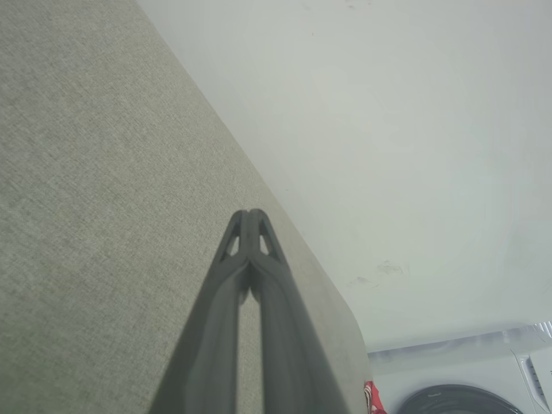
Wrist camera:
(1) Could you estimate how far the spot at pixel (467,93) is from the camera? I need it in inches. No need to be exact. Tell me briefly.
Solution: About 22 inches.
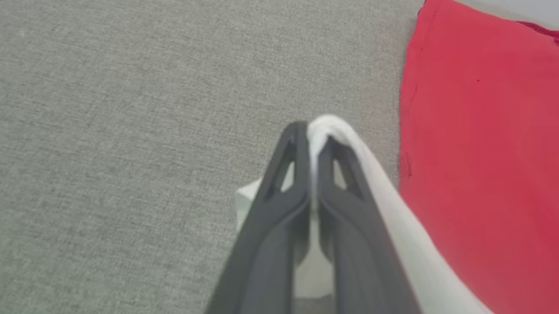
(2) Could you estimate how far the spot at pixel (223,53) is from the camera? I need it in inches. No need to be exact. Tell me briefly.
Solution: About 11 inches.
